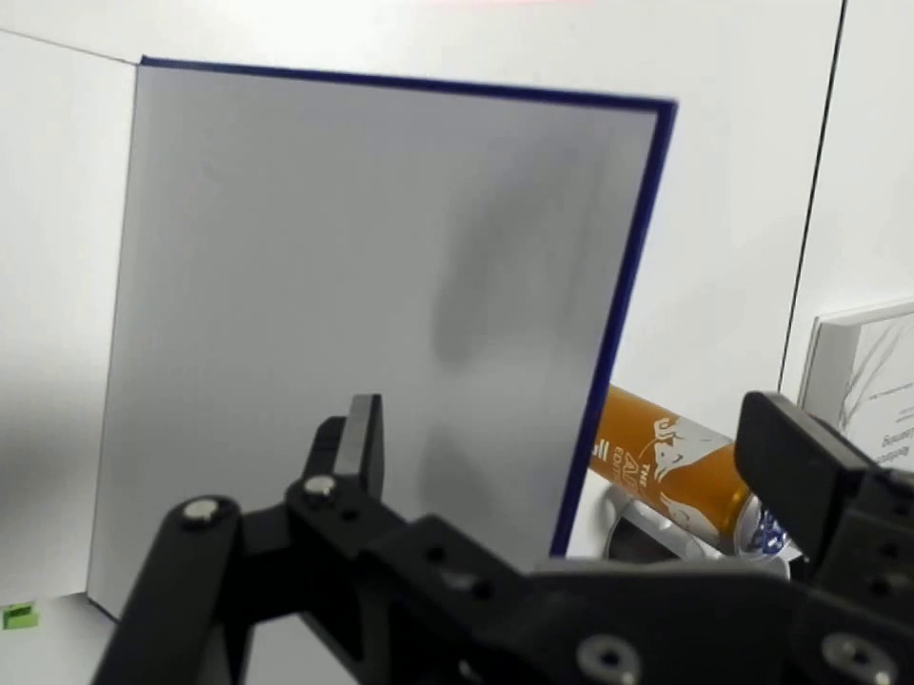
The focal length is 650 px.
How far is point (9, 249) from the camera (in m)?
0.267
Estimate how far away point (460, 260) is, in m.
0.175
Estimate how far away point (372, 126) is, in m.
0.193
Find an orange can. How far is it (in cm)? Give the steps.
Pixel: (664, 458)
Edge pixels: (668, 516), (717, 433)
Span in pixels = sqrt((717 - 668)^2 + (516 - 433)^2) = 96 px
Physical span ≈ 5.3 cm
Depth = focal length * physical span / span in pixels = 650 * 5.3 / 96 = 35.9 cm
